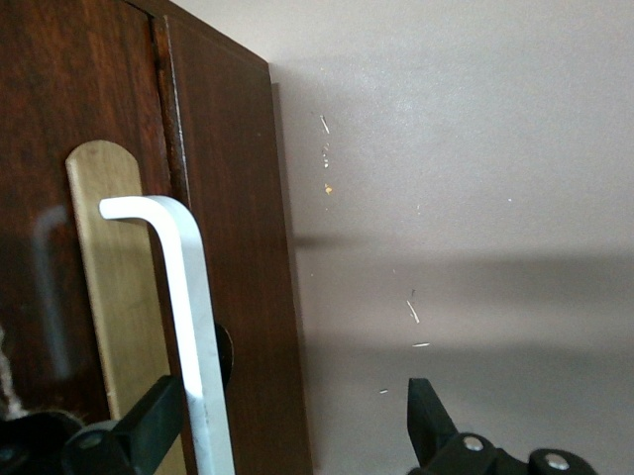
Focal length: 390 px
How far back from the lens is the spot at x=354, y=107? 256 millimetres
Identify whichever of the spot at x=67, y=449 and the spot at x=355, y=132 lies farther from the camera. the spot at x=355, y=132
Range to the spot at x=228, y=310? 201 millimetres
